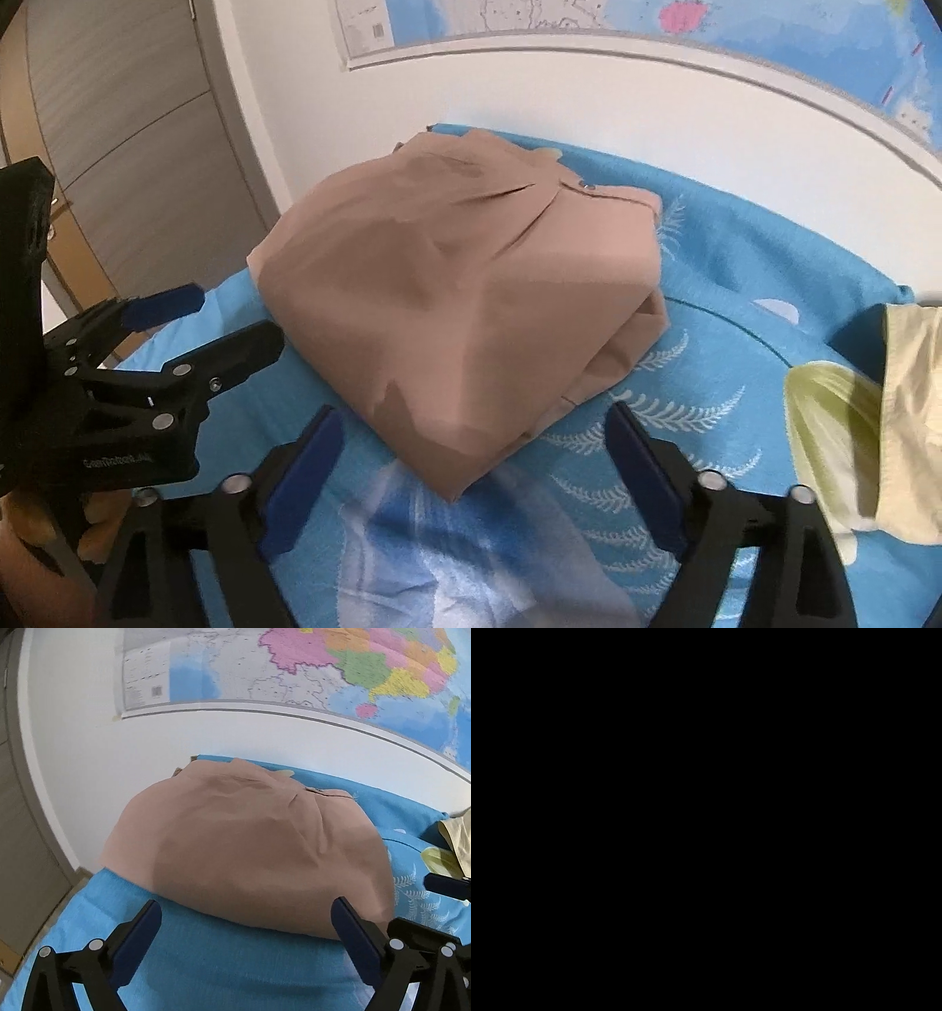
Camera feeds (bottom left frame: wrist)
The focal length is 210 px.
> Depth-wise, how much farther is the folded tan garment at (x=251, y=846) than the blue patterned bedsheet at (x=244, y=975)? [mm] Format: JSON
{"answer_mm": 56}
> Camera-to-spot at (x=352, y=1001) range? [mm] Format: JSON
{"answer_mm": 92}
> Depth of the spot at (x=162, y=725) from the viewer? [mm] Format: JSON
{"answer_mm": 390}
> At what distance from the camera does the spot at (x=415, y=809) appear? [mm] Format: JSON
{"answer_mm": 286}
